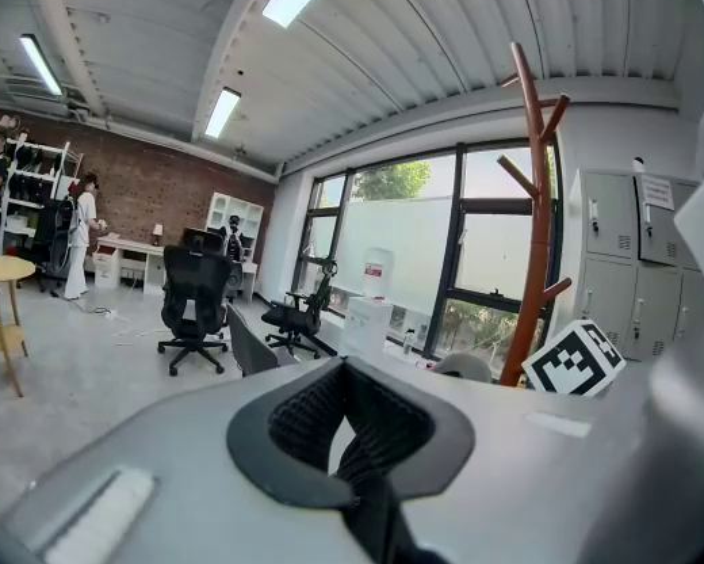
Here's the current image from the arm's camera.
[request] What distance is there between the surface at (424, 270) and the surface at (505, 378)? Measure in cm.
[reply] About 198.0 cm
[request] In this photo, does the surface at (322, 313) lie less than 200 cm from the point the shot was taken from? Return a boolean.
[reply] False
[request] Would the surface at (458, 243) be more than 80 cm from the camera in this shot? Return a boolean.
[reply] True
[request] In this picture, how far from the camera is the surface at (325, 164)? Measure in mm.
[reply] About 3044 mm
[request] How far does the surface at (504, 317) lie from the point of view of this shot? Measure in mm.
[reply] About 1596 mm
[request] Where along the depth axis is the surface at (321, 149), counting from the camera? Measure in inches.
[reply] About 116.4 in
